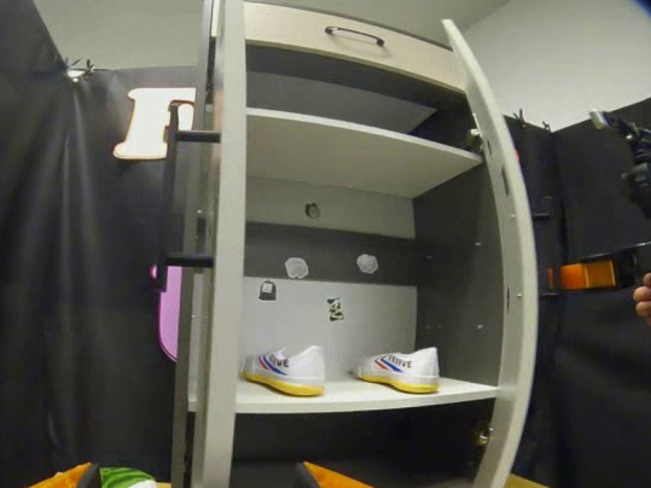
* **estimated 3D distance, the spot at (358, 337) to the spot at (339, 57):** 24.9 inches
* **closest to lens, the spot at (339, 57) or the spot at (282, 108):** The spot at (339, 57)
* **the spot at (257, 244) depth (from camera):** 30.6 inches
